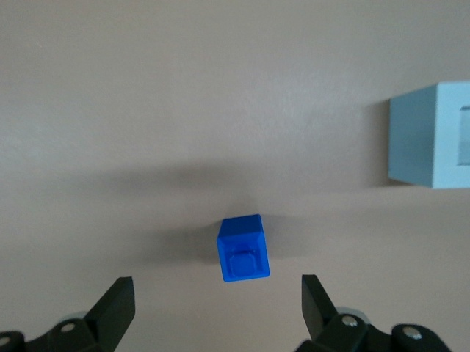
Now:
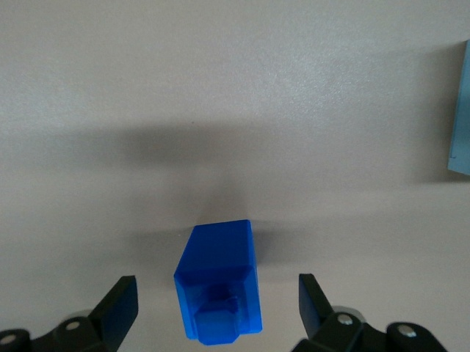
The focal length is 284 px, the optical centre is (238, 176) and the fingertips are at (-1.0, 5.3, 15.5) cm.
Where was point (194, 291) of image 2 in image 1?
[228, 247]
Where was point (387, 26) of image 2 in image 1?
[340, 90]
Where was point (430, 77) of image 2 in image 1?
[370, 120]
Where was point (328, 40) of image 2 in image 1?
[304, 98]
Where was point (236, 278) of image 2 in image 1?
[253, 239]
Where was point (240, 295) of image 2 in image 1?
[256, 250]
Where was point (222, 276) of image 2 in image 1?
[246, 238]
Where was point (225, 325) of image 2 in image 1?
[248, 265]
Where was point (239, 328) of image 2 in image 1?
[256, 271]
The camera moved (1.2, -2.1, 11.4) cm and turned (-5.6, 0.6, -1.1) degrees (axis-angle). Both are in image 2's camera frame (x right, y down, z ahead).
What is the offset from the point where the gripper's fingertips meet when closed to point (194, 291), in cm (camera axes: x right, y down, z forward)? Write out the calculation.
Same point in image 1: (228, 247)
Lens distortion: small
Corrected for the turn = (228, 247) rotated by (5.6, -0.6, 1.1) degrees = (224, 218)
Disparity in y = 218 - 291 = -73 px
Pixels from centre = 218 - 176 = 42 px
Depth = (focal length × move down - pixels from centre × move ahead) / disparity = (284 × (-2.1) - 42 × 11.4) / (-73) = (-596.4 - 478.8) / (-73) = -1075.2 / (-73) = 14.7 cm
Right of the camera = (x - centre x) × depth / focal length = (194 - 238) × 14.7 / 284 = -2.3 cm
Down from the camera = (y - centre y) × depth / focal length = (291 - 176) × 14.7 / 284 = 6.0 cm
Offset = (right, down, depth) - fingertips = (-2.3, 6.0, 14.7) - (-1.0, 5.3, 15.5) = (-1.3, 0.7, -0.8) cm
Between the fingers? yes
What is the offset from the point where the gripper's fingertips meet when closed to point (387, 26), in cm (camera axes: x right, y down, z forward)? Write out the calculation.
Same point in image 1: (340, 90)
Lens distortion: small
Corrected for the turn = (340, 90) rotated by (5.6, -0.6, 1.1) degrees = (342, 61)
Disparity in x = 342 - 387 = -45 px
Pixels from centre = 342 - 238 = 104 px
Depth = (focal length × move right - pixels from centre × move ahead) / disparity = (284 × 1.2 - 104 × 11.4) / (-45) = (340.8 - 1185.6) / (-45) = -844.8 / (-45) = 18.8 cm
Right of the camera ≈ 10.0 cm
Down from the camera ≈ -10.0 cm
Offset = (right, down, depth) - fingertips = (10.0, -10.0, 18.8) - (-1.0, 5.3, 15.5) = (11.0, -15.3, 3.3) cm
Between the fingers? no
